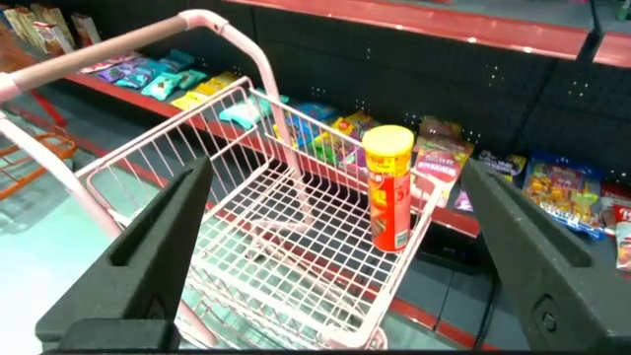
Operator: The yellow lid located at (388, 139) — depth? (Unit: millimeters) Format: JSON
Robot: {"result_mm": 448}
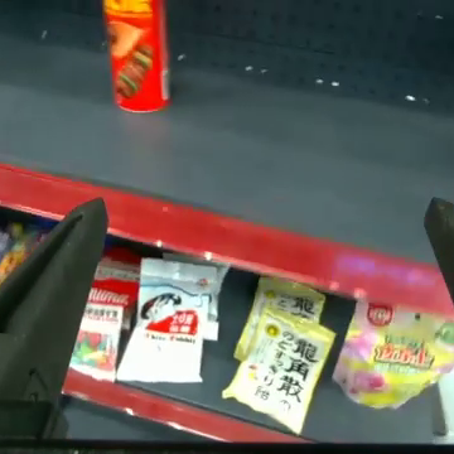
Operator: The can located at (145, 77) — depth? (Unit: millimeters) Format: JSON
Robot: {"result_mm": 461}
